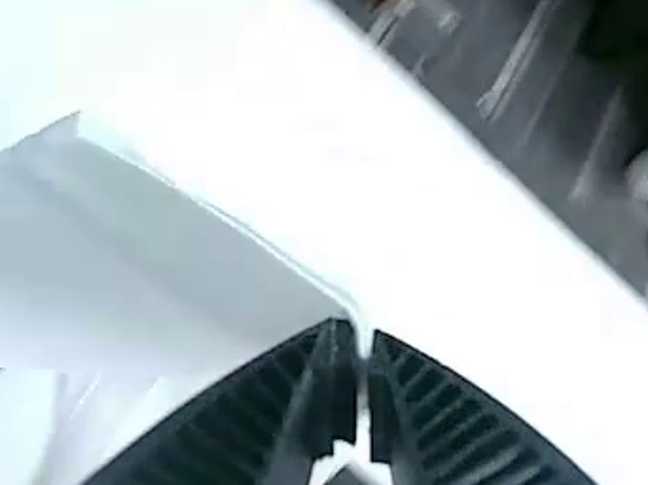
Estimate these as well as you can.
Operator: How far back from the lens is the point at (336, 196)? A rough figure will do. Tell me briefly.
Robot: 38 centimeters, roughly.
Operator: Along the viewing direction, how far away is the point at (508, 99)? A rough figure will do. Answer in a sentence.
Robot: The camera is 138 centimeters from the point at (508, 99).
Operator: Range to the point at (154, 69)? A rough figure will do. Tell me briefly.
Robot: About 36 centimeters.
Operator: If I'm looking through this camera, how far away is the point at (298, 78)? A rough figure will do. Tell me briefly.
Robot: Roughly 39 centimeters.
